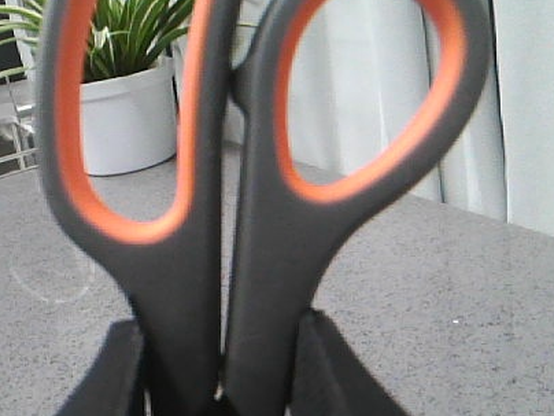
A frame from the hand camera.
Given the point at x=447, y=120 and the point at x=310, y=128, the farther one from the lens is the point at x=310, y=128.
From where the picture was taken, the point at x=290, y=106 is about 0.832m away.
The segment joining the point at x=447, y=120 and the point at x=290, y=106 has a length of 0.715m.
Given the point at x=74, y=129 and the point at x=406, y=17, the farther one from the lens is the point at x=406, y=17.
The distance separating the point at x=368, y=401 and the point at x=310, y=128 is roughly 0.735m.
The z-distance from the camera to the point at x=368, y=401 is 0.087m.
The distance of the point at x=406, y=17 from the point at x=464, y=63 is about 0.522m.
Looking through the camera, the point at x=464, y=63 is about 0.126m away.
